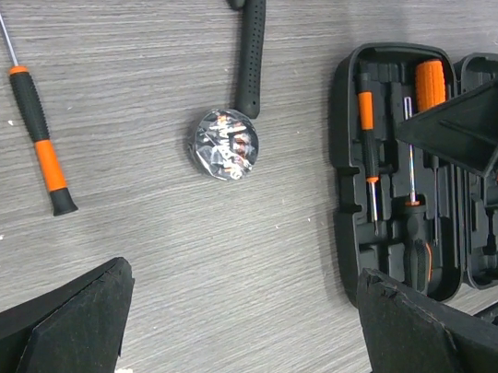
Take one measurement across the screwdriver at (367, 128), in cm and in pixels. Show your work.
True size: about 15.4 cm
Edges: (362, 67), (378, 234)
Apparent size = sqrt((378 - 362)^2 + (234 - 67)^2) = 168 px
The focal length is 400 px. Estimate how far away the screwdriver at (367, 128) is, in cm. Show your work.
Distance from the camera = focal length * true size / apparent size = 400 * 15.4 / 168 = 36.7 cm
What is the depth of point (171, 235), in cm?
30.4
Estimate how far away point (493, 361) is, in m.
0.065
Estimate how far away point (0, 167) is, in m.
0.249
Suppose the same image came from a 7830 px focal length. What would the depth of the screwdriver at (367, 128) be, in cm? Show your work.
Distance from the camera = focal length * true size / apparent size = 7830 * 15.4 / 168 = 717.8 cm
